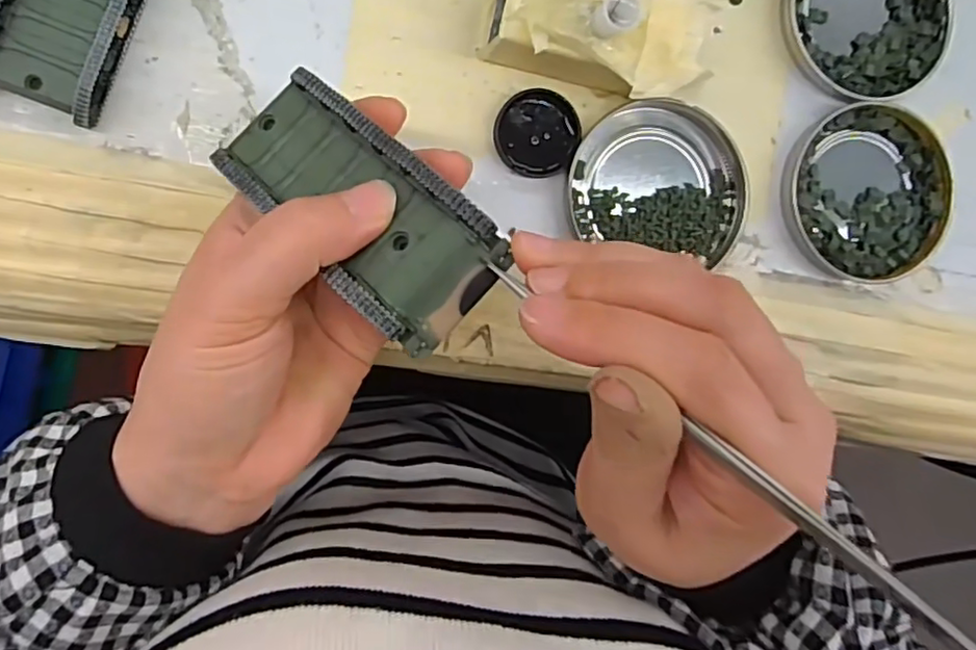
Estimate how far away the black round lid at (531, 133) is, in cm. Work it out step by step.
Edge pixels: (536, 88), (537, 179)
True span ≈ 3.8 cm
Span in pixels = √((537 - 536)² + (179 - 88)²) = 91 px
Focal length ≈ 640 px
Distance from the camera = focal length · true span / span in pixels = 640 · 3.8 / 91 = 26.7 cm
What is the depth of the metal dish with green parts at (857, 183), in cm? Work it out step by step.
Edge pixels: (867, 102), (867, 284)
True span ≈ 8.2 cm
Span in pixels = 284 - 102 = 182 px
Distance from the camera = focal length · true span / span in pixels = 640 · 8.2 / 182 = 28.8 cm
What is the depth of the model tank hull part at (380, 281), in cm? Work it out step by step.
Edge pixels: (257, 115), (472, 308)
True span ≈ 8.8 cm
Span in pixels = √((472 - 257)² + (308 - 115)²) = 289 px
Distance from the camera = focal length · true span / span in pixels = 640 · 8.8 / 289 = 19.5 cm
